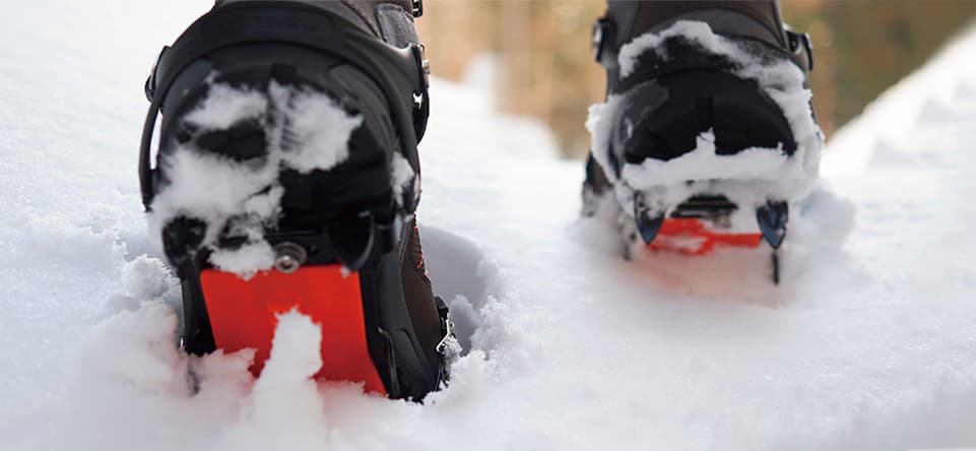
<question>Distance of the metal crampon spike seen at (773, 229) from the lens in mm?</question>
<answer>563</answer>
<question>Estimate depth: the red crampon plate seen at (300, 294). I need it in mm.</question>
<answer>450</answer>
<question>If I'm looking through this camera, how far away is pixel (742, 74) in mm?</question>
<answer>540</answer>
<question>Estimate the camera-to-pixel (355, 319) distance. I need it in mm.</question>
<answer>462</answer>
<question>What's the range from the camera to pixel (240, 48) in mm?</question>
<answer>439</answer>
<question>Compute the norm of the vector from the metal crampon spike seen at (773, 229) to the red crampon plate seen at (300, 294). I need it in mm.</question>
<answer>222</answer>
